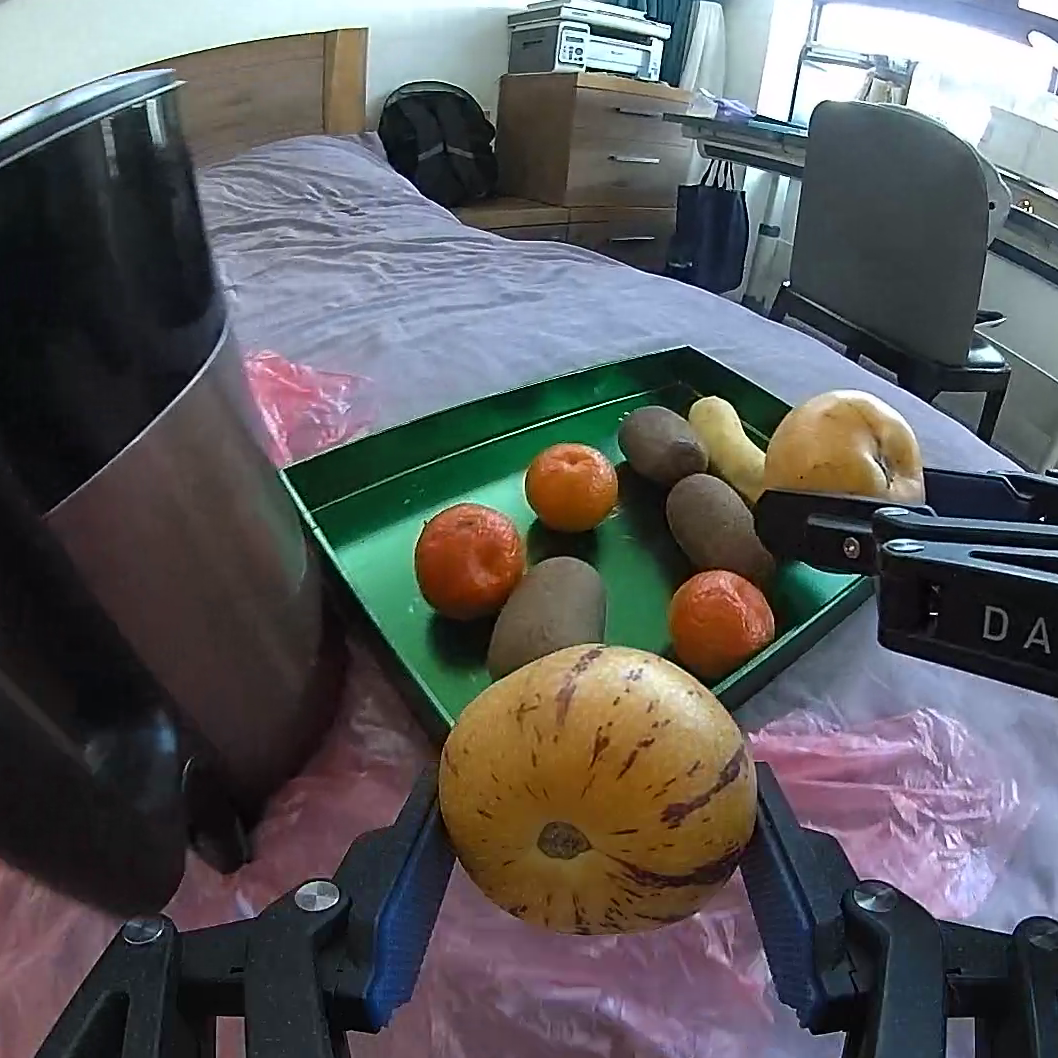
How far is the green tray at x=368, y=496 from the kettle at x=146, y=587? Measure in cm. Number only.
19.7
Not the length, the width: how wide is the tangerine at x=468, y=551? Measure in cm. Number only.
4.5
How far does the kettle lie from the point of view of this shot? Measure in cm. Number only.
12.6
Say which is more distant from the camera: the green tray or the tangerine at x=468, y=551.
green tray
